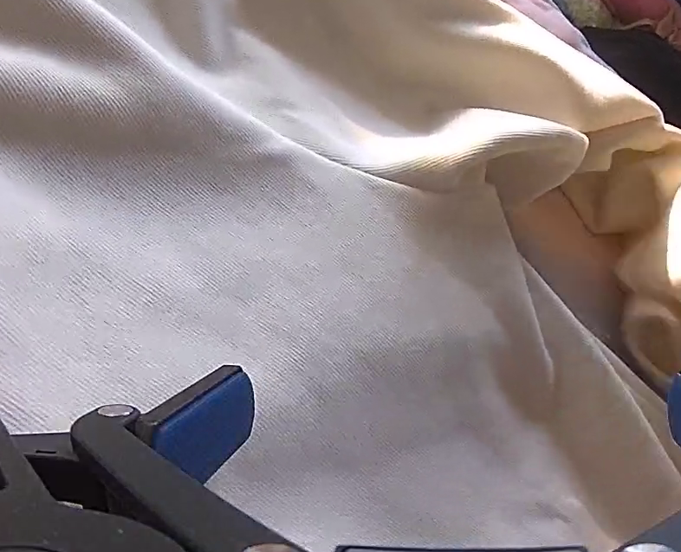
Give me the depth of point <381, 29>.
About 12.8 in from the camera.

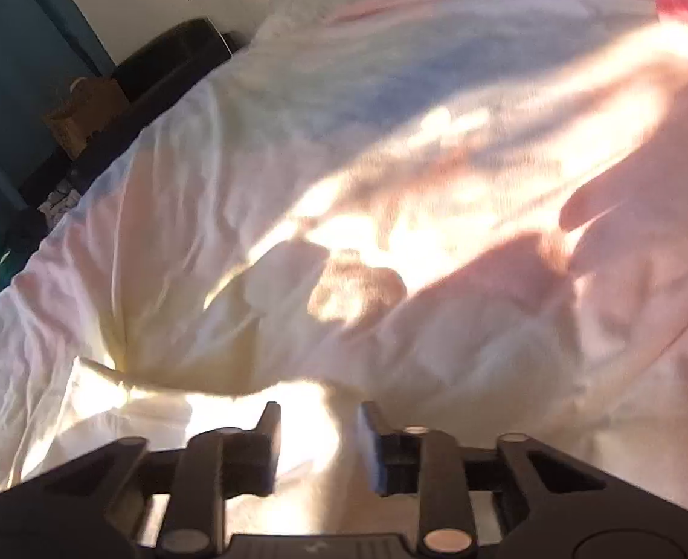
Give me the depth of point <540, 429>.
About 6.5 in from the camera.

